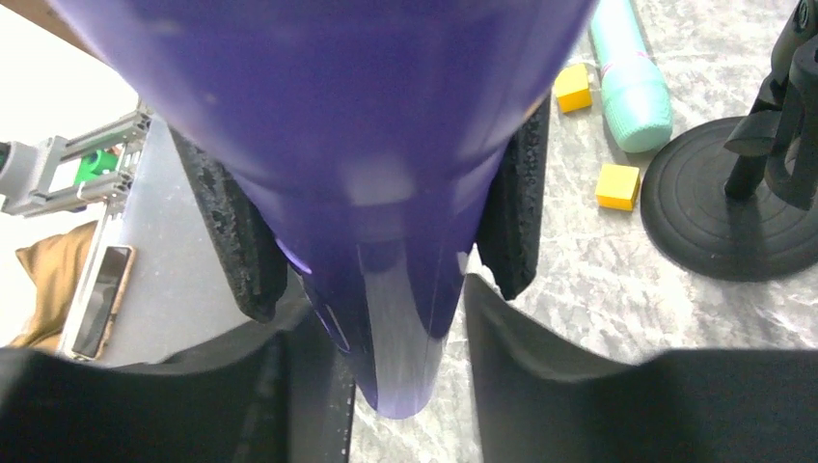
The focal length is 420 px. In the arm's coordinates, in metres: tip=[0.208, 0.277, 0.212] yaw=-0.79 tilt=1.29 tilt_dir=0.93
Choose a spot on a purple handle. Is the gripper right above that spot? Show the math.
Purple handle: at (356, 100)
Spot straight below the gripper: (536, 343)
Error right in the picture ≈ 0.052 m (measured parallel to the ground, though from here the point appears left of the landing spot)
Error up in the picture ≈ -0.011 m (measured parallel to the ground, though from here the point appears above the landing spot)
Picture right, in the arm's axes = (cos(yaw), sin(yaw)) = (cos(-0.79), sin(-0.79)) = (0.704, -0.710)
Picture up, in the arm's axes = (-sin(yaw), cos(yaw)) = (0.710, 0.704)
Move = error right × picture right + error up × picture up = 0.052 × (0.704, -0.710) + (-0.011) × (0.710, 0.704) = (0.029, -0.045) m
Goal = tip + move = (0.208, 0.277) + (0.029, -0.045) = (0.237, 0.232) m
Distance to move = √(0.029² + (-0.045)²) = 0.054 m
Lined up (within 0.02 m)? 0.054 ≥ 0.02, so no
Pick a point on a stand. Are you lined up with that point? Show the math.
Stand: at (731, 176)
Spot straight below the gripper: (536, 343)
Error right in the picture ≈ 0.140 m
Error up in the picture ≈ 0.089 m
Picture right, in the arm's axes = (cos(yaw), sin(yaw)) = (cos(-0.79), sin(-0.79)) = (0.704, -0.710)
Picture up, in the arm's axes = (-sin(yaw), cos(yaw)) = (0.710, 0.704)
Move = error right × picture right + error up × picture up = 0.140 × (0.704, -0.710) + 0.089 × (0.710, 0.704) = (0.162, -0.037) m
Goal = tip + move = (0.208, 0.277) + (0.162, -0.037) = (0.370, 0.240) m
Distance to move = √(0.162² + (-0.037)²) = 0.166 m
Lined up (within 0.02 m)? 0.166 ≥ 0.02, so no
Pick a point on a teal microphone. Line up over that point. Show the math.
Teal microphone: at (635, 87)
Spot straight below the gripper: (536, 343)
Error right in the picture ≈ 0.099 m
Error up in the picture ≈ 0.168 m
Picture right, in the arm's axes = (cos(yaw), sin(yaw)) = (cos(-0.79), sin(-0.79)) = (0.704, -0.710)
Picture up, in the arm's axes = (-sin(yaw), cos(yaw)) = (0.710, 0.704)
Move = error right × picture right + error up × picture up = 0.099 × (0.704, -0.710) + 0.168 × (0.710, 0.704) = (0.189, 0.048) m
Goal = tip + move = (0.208, 0.277) + (0.189, 0.048) = (0.397, 0.325) m
Distance to move = √(0.189² + 0.048²) = 0.195 m
Lined up to begin with (within 0.02 m)? 0.195 ≥ 0.02, so no
